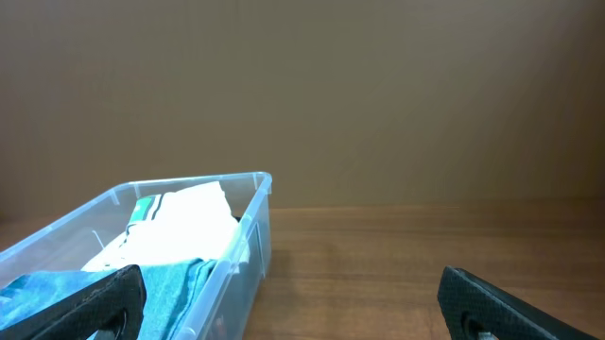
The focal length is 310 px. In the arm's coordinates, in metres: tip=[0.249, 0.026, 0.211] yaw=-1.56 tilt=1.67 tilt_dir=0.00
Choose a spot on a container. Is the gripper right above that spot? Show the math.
Container: at (60, 248)
Spot straight below the gripper: below the image
Offset right in the image ~ -0.332 m
Offset up in the image ~ 0.261 m
Image right, in the arm's axes = (cos(yaw), sin(yaw)) = (cos(-1.56), sin(-1.56)) = (0.011, -1.000)
Image up, in the arm's axes = (-sin(yaw), cos(yaw)) = (1.000, 0.011)
Move = offset right * image right + offset up * image up = -0.332 * (0.011, -1.000) + 0.261 * (1.000, 0.011) = (0.257, 0.335) m
Target = tip + move = (0.249, 0.026) + (0.257, 0.335) = (0.506, 0.361) m
Length of the move = sqrt(0.257**2 + 0.335**2) = 0.422 m
Lined up (within 0.02 m)? 0.422 >= 0.02, so no
